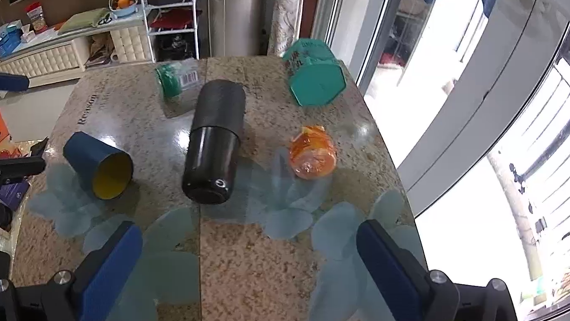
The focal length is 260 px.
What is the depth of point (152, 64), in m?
0.54
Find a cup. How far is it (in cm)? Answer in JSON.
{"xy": [98, 164], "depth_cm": 28.5}
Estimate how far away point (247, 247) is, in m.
0.31
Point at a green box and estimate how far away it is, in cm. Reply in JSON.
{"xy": [313, 74], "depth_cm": 41.1}
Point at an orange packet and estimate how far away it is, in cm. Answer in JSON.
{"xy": [311, 152], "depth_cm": 33.3}
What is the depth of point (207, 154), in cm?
31.5
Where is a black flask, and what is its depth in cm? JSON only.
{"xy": [213, 142], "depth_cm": 32.3}
